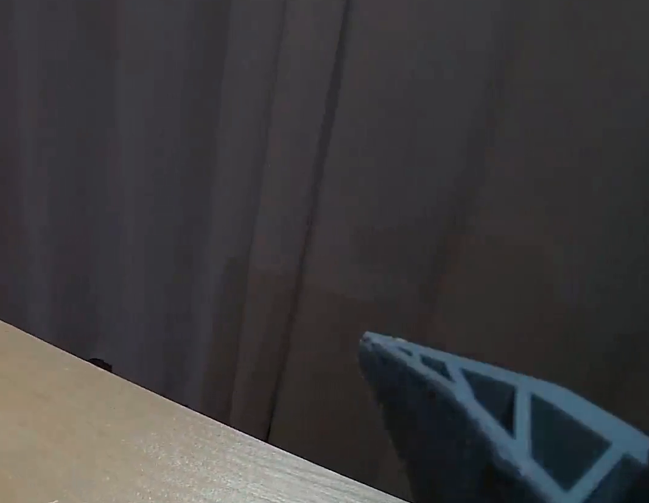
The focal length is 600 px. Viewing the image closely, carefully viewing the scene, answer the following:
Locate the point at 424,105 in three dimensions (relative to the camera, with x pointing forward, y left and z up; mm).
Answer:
(744, -127, 174)

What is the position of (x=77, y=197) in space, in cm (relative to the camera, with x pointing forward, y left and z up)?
(98.2, 42.3, 8.7)

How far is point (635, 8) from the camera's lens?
626 mm

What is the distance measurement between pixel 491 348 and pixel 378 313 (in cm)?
15.8

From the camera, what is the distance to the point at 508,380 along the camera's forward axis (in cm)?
9.5

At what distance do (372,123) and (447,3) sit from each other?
17.0 centimetres

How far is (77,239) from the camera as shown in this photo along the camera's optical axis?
103.5cm

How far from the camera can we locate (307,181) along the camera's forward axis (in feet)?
2.754

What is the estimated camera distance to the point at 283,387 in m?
1.046

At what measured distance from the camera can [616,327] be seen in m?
0.816

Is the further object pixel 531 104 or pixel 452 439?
pixel 531 104

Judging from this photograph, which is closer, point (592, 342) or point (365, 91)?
point (365, 91)

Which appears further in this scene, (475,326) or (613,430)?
(475,326)

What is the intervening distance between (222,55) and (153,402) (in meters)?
0.573

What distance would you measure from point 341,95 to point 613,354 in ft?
1.605

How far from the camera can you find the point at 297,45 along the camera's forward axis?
742mm

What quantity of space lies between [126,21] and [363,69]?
1.126 feet

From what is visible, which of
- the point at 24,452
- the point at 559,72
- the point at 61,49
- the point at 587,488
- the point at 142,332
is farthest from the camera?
the point at 142,332

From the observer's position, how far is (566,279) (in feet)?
2.639

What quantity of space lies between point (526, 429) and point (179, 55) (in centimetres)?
79.6

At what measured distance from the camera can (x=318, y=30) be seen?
2.389 feet

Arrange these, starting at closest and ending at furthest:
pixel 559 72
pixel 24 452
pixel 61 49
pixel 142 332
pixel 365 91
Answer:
pixel 24 452
pixel 559 72
pixel 365 91
pixel 61 49
pixel 142 332

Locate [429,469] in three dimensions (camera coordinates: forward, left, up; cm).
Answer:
(9.6, -1.6, -3.3)
